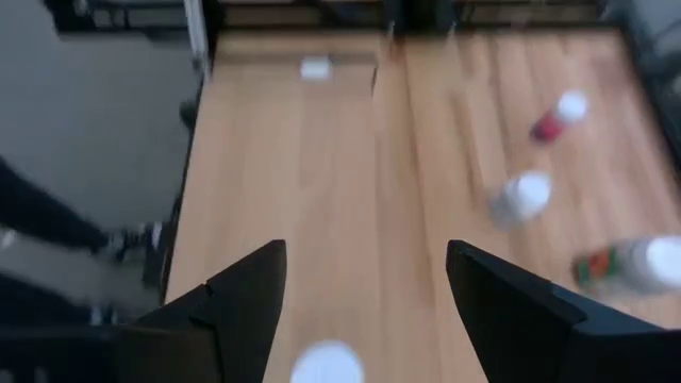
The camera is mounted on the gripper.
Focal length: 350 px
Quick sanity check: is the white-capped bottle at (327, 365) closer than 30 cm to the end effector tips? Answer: yes
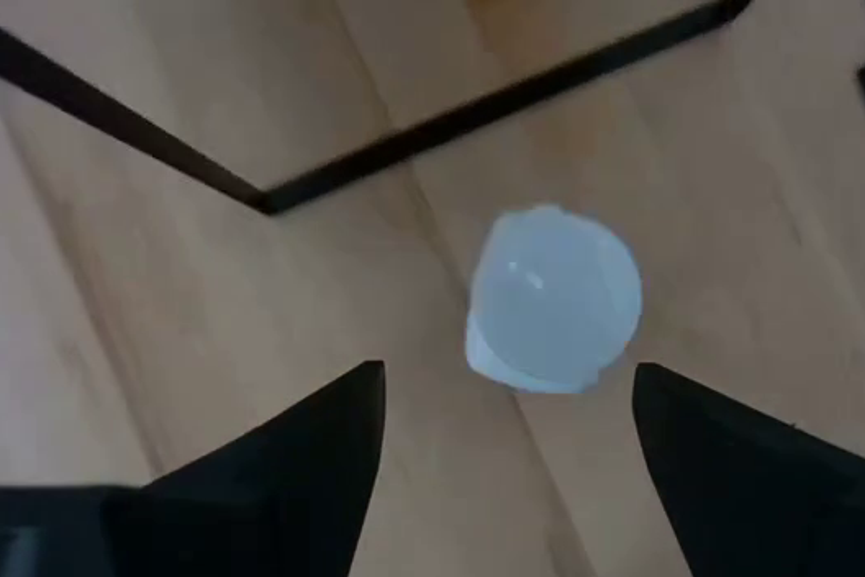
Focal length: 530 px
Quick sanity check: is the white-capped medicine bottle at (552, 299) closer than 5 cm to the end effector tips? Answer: yes
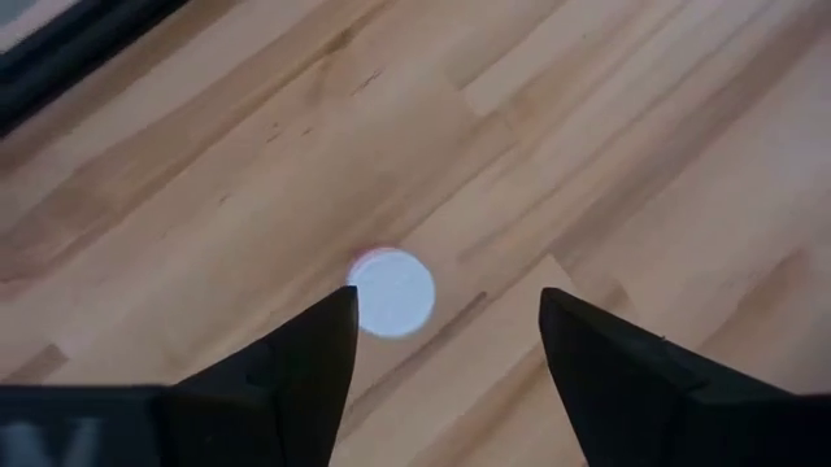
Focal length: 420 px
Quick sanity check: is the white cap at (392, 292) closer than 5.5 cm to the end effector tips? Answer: no
